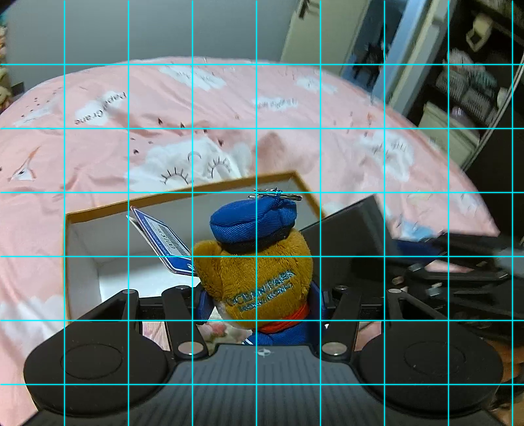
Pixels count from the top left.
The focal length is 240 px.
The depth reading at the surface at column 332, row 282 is 16.4 cm.
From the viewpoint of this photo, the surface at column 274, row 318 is 11.2 cm away.
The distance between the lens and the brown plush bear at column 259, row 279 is 11.0 cm.
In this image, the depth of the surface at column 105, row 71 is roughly 59.6 cm.
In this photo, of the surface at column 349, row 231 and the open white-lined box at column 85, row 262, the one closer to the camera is the surface at column 349, row 231.
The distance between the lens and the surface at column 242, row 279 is 11.0 cm.
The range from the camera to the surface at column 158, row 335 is 22.6 cm.
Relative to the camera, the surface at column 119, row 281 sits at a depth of 28.0 cm.
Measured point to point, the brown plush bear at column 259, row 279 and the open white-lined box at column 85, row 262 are 24.9 cm apart.
